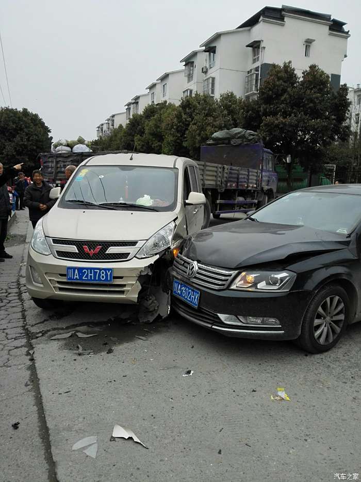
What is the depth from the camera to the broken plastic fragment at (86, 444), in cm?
245.7
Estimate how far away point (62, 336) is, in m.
4.062
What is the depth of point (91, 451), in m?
2.385
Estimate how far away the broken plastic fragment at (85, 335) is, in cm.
408.2
